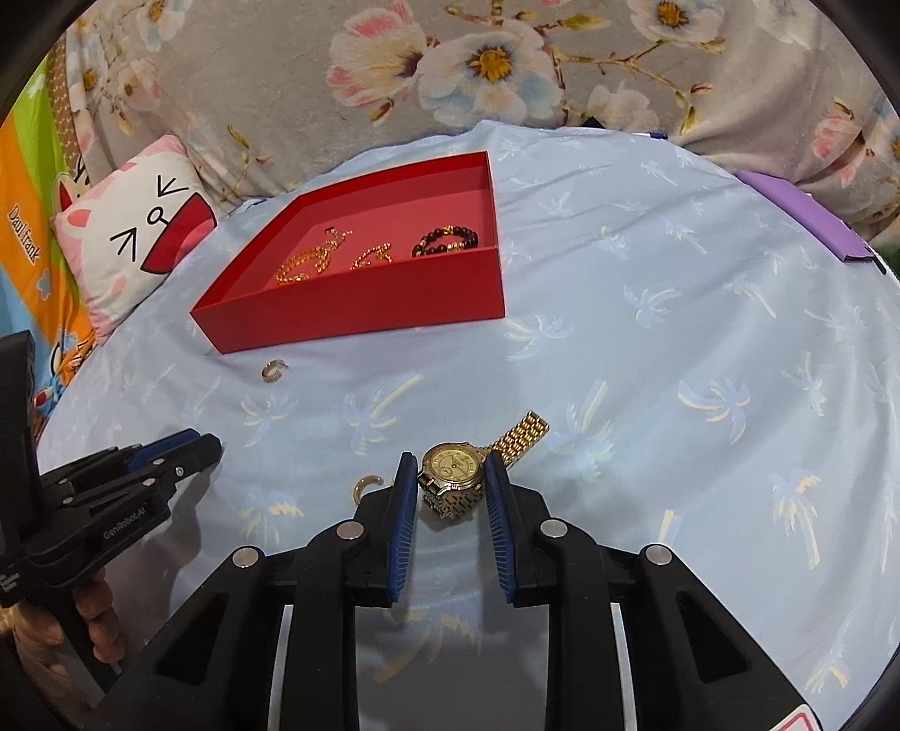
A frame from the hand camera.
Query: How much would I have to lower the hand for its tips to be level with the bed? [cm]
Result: 1.9
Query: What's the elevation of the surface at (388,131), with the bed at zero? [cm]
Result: 7.1
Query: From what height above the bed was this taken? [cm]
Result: 13.9
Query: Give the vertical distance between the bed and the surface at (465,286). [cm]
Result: 2.7
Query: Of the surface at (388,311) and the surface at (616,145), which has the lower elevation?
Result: surface at (388,311)
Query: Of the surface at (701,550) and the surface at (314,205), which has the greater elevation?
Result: surface at (314,205)
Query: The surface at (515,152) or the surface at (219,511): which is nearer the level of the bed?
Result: surface at (219,511)
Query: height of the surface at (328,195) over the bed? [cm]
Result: 3.7
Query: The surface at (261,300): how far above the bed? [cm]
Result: 4.2
